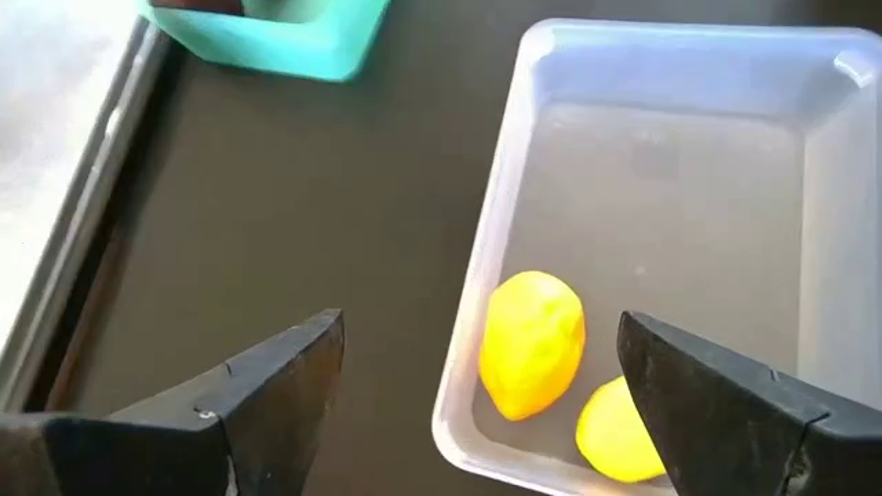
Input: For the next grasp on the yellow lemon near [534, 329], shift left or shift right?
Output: right
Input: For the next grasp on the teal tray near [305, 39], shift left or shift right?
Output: left
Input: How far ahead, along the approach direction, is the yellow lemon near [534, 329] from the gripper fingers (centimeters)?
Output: 10.1
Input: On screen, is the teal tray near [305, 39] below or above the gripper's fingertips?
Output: above
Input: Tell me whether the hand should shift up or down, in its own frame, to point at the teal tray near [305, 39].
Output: up
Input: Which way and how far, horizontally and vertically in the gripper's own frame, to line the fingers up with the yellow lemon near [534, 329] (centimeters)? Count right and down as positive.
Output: 3.4, 5.7
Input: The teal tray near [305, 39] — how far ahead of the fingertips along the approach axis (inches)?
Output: 9.9
